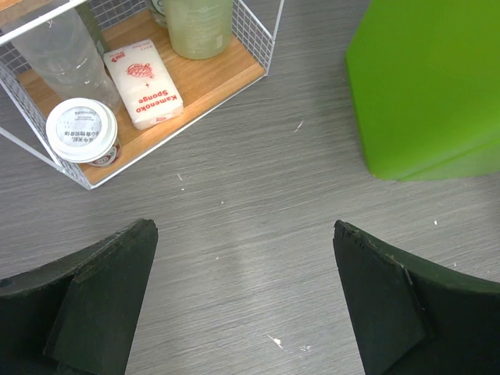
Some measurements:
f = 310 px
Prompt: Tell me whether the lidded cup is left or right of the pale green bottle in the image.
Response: left

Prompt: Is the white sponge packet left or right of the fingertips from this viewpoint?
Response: left

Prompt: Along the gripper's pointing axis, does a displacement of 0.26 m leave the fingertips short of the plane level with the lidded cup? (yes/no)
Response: no

